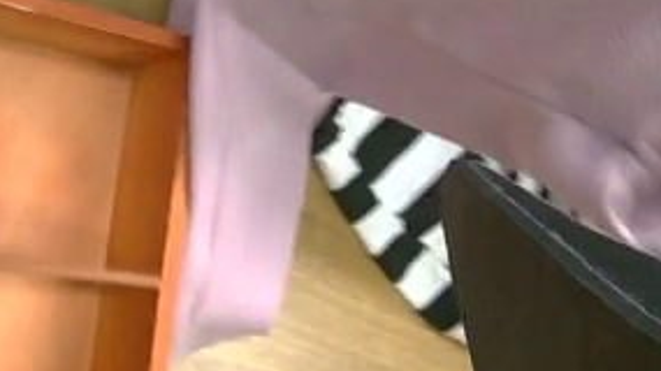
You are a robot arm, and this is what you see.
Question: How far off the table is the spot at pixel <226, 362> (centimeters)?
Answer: approx. 0.0 cm

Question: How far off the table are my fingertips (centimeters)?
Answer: approx. 19.8 cm

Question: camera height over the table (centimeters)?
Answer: approx. 32.8 cm

